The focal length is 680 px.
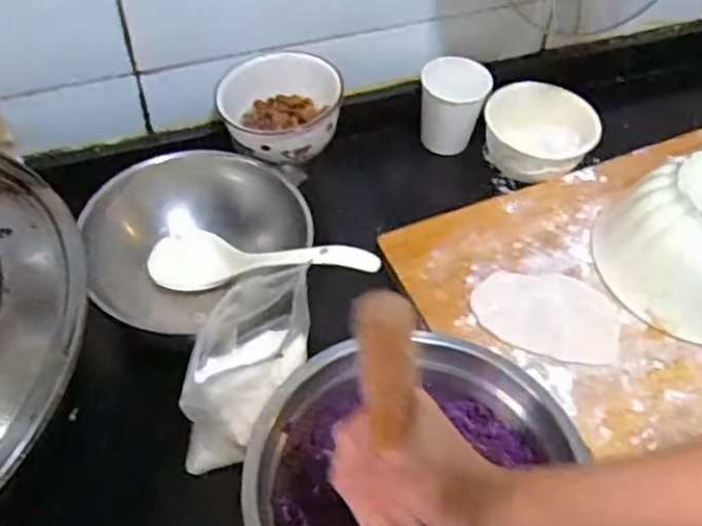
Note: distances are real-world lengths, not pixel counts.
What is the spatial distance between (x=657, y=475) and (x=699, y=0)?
695mm

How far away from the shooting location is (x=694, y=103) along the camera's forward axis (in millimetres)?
923

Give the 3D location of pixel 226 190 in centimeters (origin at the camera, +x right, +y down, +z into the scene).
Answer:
(-11.1, -6.4, 60.4)

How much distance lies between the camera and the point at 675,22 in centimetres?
86.2

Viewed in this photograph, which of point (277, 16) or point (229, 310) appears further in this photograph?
point (277, 16)

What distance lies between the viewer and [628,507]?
35.1 cm

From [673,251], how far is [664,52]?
430 mm

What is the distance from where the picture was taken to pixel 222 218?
0.608 meters

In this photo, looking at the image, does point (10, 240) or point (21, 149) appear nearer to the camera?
point (10, 240)

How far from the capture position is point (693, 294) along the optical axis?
0.588 m

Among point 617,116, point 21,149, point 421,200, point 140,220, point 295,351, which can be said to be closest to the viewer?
point 295,351

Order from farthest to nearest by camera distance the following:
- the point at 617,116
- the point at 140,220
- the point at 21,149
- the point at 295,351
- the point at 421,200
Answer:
1. the point at 617,116
2. the point at 421,200
3. the point at 21,149
4. the point at 140,220
5. the point at 295,351

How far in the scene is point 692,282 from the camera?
0.583 metres

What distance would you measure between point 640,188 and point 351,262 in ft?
0.981

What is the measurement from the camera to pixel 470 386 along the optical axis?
1.752 ft

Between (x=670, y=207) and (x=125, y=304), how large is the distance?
18.54 inches

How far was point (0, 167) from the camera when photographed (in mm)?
491

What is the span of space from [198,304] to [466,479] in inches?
12.62

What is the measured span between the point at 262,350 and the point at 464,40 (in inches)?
17.38

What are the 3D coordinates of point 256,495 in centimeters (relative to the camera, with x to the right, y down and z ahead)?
(-6.3, 15.5, 45.4)

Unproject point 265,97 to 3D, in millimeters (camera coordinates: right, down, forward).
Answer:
(-86, -167, 684)

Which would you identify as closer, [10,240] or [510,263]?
[10,240]

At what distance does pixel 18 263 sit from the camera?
0.439 m
